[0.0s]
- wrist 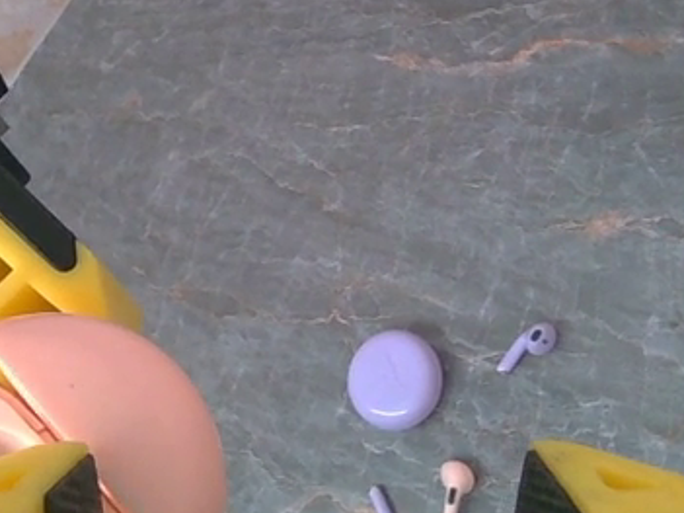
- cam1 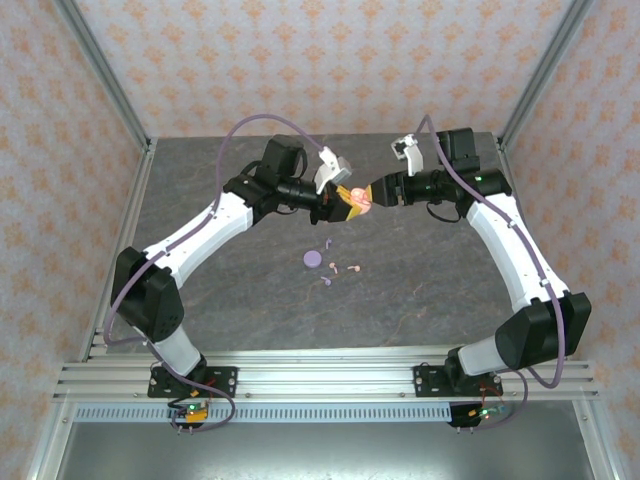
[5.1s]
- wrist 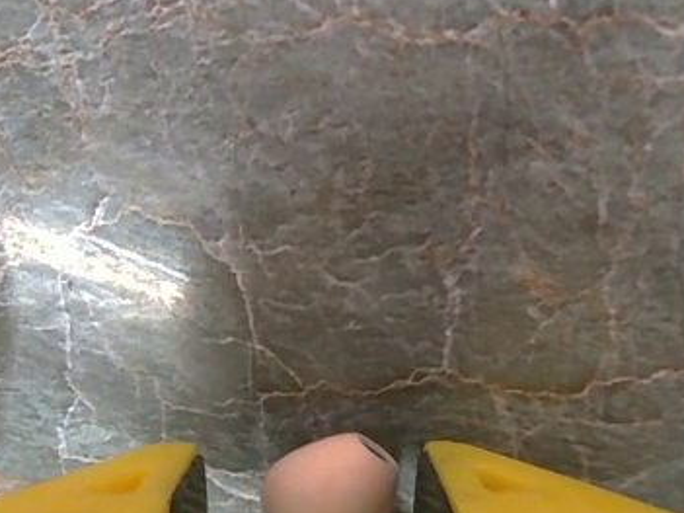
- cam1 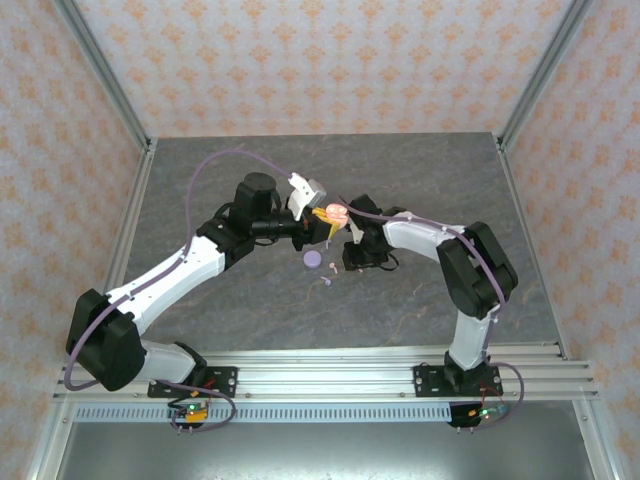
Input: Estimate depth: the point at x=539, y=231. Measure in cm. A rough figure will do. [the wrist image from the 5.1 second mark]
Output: 8 cm.
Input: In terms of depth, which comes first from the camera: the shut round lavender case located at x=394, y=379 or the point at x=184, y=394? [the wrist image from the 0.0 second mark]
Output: The point at x=184, y=394.
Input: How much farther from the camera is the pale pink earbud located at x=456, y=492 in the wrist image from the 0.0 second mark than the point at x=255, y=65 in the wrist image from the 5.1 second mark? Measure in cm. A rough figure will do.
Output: 28 cm.
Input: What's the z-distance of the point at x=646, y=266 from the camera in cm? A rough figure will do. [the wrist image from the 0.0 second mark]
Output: 36 cm.
